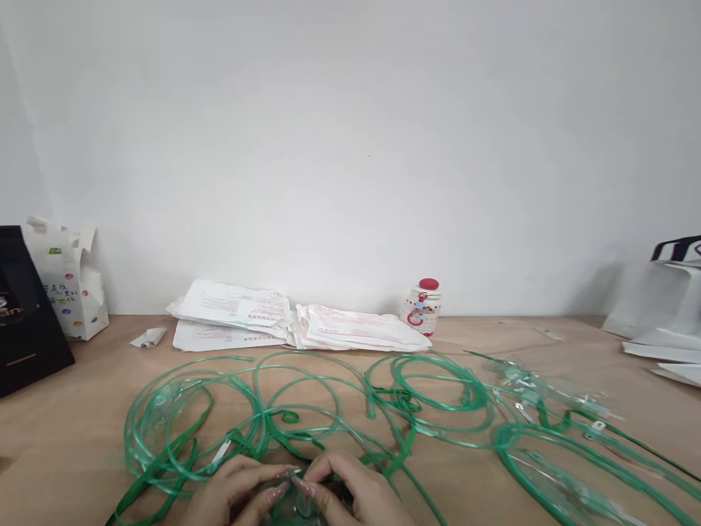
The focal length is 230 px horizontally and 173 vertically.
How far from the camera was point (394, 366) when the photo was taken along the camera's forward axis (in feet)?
1.606

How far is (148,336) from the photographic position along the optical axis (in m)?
0.392

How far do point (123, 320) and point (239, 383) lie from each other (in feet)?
1.350

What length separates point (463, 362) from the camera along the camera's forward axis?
56.8 centimetres

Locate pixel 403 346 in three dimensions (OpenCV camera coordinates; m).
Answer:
(0.094, 0.218, 0.507)

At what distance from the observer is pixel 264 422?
0.954ft

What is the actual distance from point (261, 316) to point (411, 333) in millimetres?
330

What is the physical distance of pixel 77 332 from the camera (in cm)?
32.3

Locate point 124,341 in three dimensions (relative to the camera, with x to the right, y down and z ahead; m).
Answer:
(-0.471, 0.226, 0.370)

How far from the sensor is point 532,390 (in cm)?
50.1

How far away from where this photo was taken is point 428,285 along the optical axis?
614 mm

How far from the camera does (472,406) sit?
439 millimetres

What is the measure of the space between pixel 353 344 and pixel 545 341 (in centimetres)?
50.8

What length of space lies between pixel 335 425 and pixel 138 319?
55.4 cm

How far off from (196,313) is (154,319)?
8.77 inches

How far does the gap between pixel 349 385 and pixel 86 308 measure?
551 mm

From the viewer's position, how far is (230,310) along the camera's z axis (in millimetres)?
439

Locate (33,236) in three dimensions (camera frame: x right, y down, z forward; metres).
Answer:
(-0.585, -0.069, 0.274)
